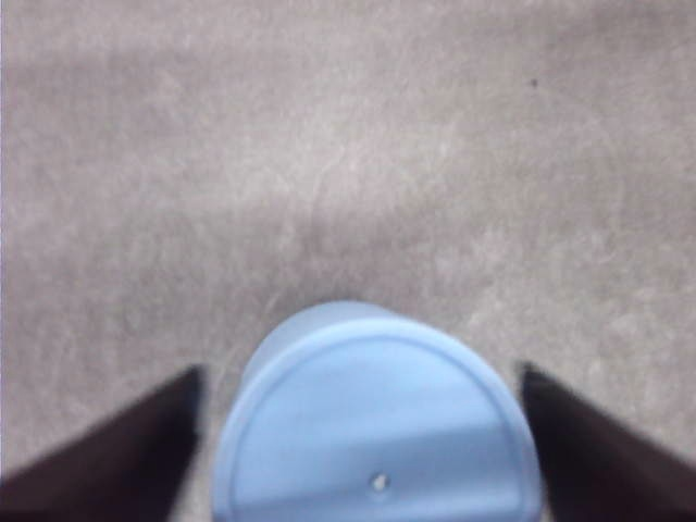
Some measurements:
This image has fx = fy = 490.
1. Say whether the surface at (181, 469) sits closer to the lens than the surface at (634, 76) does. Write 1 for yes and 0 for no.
1
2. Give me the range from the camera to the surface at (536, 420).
Somewhere near 4.3in.
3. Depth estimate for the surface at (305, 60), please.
Close to 8.6in.
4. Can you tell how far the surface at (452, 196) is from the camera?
About 8.3in from the camera.
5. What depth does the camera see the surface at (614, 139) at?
That's 8.7in.
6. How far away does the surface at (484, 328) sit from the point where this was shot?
Depth: 7.9in.
